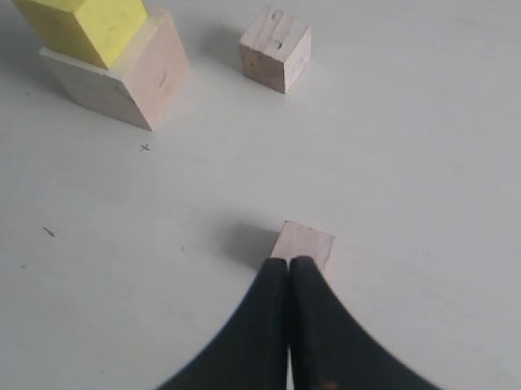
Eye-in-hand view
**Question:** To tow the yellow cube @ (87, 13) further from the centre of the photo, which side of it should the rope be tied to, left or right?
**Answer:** left

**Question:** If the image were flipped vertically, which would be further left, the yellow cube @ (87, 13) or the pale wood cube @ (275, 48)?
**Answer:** the yellow cube

